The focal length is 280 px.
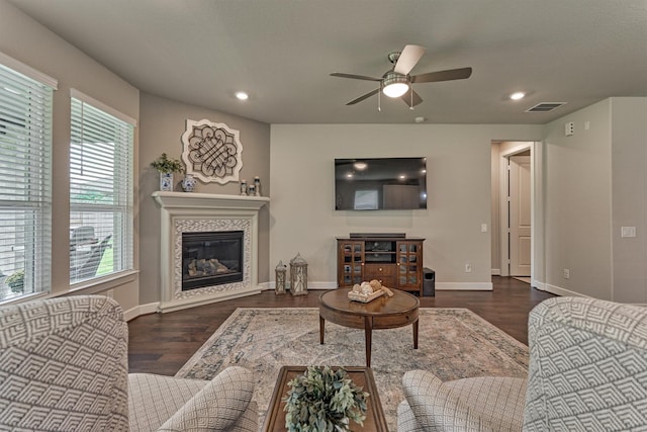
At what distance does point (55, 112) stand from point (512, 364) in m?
4.26

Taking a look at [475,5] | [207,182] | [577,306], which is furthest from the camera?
[207,182]

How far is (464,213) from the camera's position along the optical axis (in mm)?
4609

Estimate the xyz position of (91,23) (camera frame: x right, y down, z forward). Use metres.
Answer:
(-1.83, -1.52, 2.24)

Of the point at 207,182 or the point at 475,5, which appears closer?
the point at 475,5

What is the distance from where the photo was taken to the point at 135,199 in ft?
11.1

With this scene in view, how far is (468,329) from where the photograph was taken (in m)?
2.91

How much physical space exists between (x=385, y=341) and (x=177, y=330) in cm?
210

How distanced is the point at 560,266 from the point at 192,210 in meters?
5.38

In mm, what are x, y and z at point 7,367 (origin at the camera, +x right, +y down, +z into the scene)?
(-573, 275, 515)

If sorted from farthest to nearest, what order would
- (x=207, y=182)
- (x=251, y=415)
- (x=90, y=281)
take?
(x=207, y=182) → (x=90, y=281) → (x=251, y=415)

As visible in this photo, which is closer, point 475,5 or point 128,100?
point 475,5

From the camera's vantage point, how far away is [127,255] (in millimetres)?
3307

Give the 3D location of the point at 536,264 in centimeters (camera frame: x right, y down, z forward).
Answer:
(353, 81, 471)

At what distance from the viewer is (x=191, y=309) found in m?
3.61

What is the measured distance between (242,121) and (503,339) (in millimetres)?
4247

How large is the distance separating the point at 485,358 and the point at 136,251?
3.80m

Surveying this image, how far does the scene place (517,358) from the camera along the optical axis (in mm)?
2318

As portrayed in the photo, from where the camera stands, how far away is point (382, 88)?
8.76ft

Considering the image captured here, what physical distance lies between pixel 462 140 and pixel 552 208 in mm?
1727

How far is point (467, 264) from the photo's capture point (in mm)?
4586

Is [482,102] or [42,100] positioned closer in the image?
[42,100]

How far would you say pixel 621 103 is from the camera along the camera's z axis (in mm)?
3586
